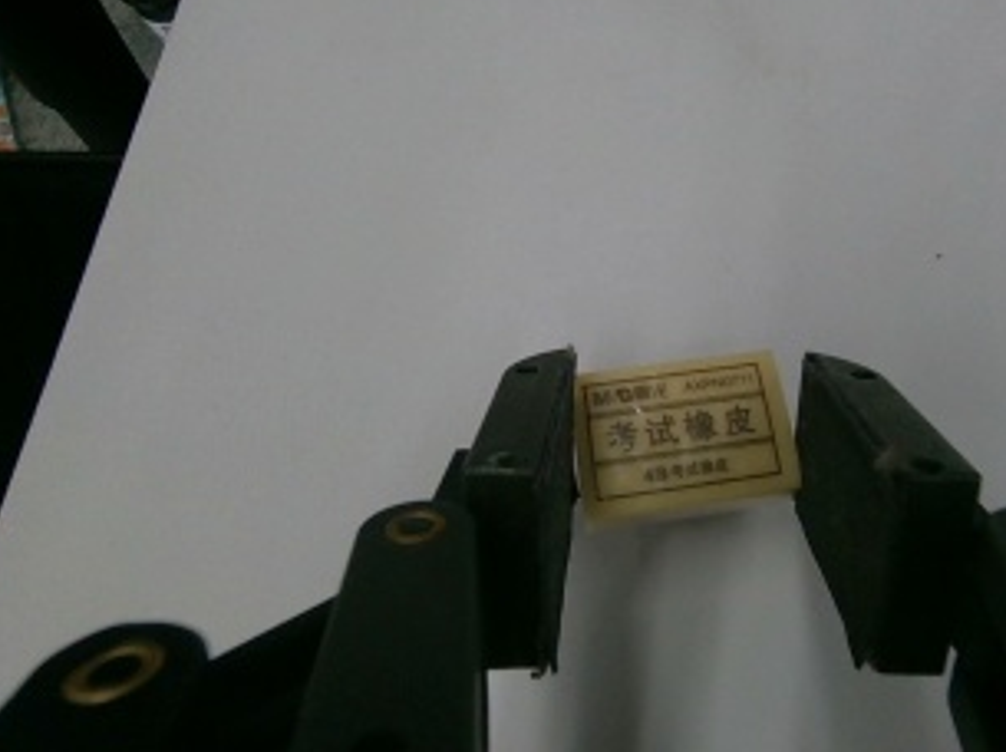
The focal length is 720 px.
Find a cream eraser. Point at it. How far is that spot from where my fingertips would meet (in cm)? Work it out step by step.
Where the fingertips would meet: at (671, 411), depth ~ 11.2 cm
Cream eraser: at (687, 446), depth ~ 9.3 cm
Ahead = object depth - fingertip depth = 9.3 - 11.2 = -1.9 cm
Right of the fingertips ~ 0.0 cm
Down from the fingertips ~ 0.3 cm
Total distance = sqrt(ahead**2 + right**2 + down**2) = sqrt((-1.9)**2 + 0.0**2 + 0.3**2) = 1.9 cm
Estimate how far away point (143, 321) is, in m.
0.133
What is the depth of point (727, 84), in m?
0.146
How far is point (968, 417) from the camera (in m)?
0.126
